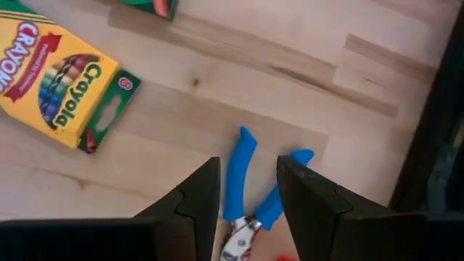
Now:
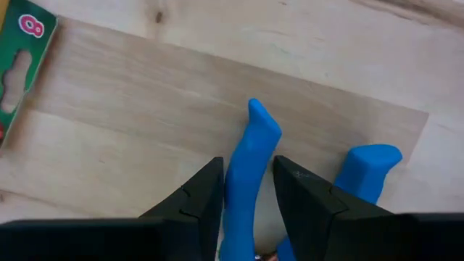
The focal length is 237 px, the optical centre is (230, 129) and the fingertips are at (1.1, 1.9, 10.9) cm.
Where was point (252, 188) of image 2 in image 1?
[241, 171]
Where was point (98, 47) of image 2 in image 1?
[161, 96]
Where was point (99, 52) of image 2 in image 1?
[161, 99]
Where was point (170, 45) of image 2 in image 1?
[201, 97]
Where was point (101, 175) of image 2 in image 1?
[151, 169]
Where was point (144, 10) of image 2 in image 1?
[188, 79]
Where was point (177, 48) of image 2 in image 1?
[204, 99]
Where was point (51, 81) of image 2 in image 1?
[131, 114]
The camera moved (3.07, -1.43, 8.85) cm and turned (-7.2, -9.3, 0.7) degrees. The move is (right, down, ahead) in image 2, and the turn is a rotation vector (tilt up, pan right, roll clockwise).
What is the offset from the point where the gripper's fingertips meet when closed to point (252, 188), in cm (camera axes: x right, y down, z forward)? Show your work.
Same point in image 1: (241, 171)
Lens distortion: small
With the camera's turn undone = (241, 171) rotated by (7.2, 9.3, -0.7) degrees = (280, 141)
Disparity in y = 141 − 188 = -47 px
Pixels from centre = 141 − 129 = 12 px
Depth = (focal length × move down − pixels from centre × move ahead) ÷ disparity = (237 × (-1.43) − 12 × 8.85) ÷ (-47) = (-338.91 − 106.2) ÷ (-47) = -445.11 ÷ (-47) = 9.5 cm
Right of the camera = (x − centre x) × depth ÷ focal length = (252 − 230) × 9.5 ÷ 237 = 0.9 cm
Down from the camera = (y − centre y) × depth ÷ focal length = (188 − 129) × 9.5 ÷ 237 = 2.4 cm
Offset = (right, down, depth) − fingertips = (0.9, 2.4, 9.5) − (1.1, 1.9, 10.9) = (-0.2, 0.5, -1.4) cm
Between the fingers? yes
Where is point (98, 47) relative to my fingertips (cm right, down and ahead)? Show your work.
Same point in image 1: (161, 96)
Lens distortion: small
With the camera's turn undone = (161, 96) rotated by (7.2, 9.3, -0.7) degrees = (199, 67)
Disparity in x = 199 − 98 = 101 px
Pixels from centre = 199 − 230 = -31 px
Depth = (focal length × move right − pixels from centre × move ahead) ÷ disparity = (237 × 3.07 − (-31) × 8.85) ÷ 101 = (727.59 − (-274.35)) ÷ 101 = 1001.94 ÷ 101 = 9.9 cm
Right of the camera = (x − centre x) × depth ÷ focal length = (98 − 230) × 9.9 ÷ 237 = -5.5 cm
Down from the camera = (y − centre y) × depth ÷ focal length = (47 − 129) × 9.9 ÷ 237 = -3.4 cm
Offset = (right, down, depth) − fingertips = (-5.5, -3.4, 9.9) − (1.1, 1.9, 10.9) = (-6.6, -5.3, -1.0) cm
Between the fingers? no
